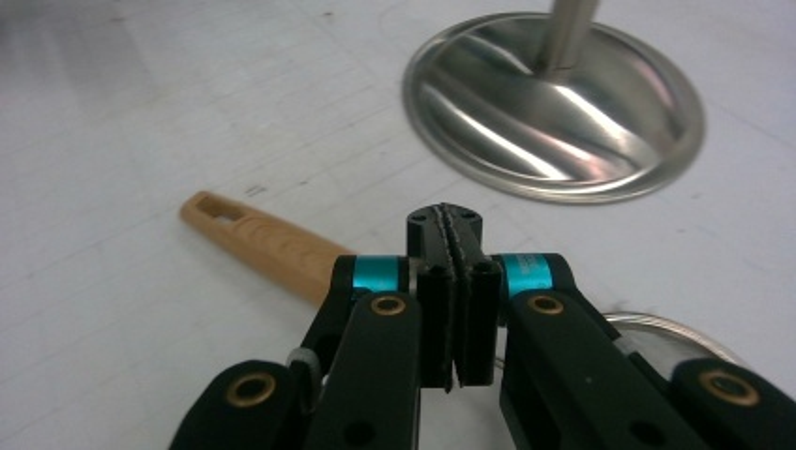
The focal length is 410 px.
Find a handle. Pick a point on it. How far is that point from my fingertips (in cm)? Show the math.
Where the fingertips would meet: at (429, 248), depth ≈ 11.2 cm
Handle: at (256, 237), depth ≈ 15.0 cm
Ahead = object depth − fingertip depth = 15.0 − 11.2 = 3.8 cm
Right of the fingertips ≈ -6.1 cm
Down from the fingertips ≈ -0.2 cm
Distance = √(ahead² + right² + down²) = √(3.8² + (-6.1)² + (-0.2)²) = 7.2 cm
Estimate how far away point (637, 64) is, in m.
0.205
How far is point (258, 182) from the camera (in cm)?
18.0
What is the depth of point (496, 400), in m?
0.125
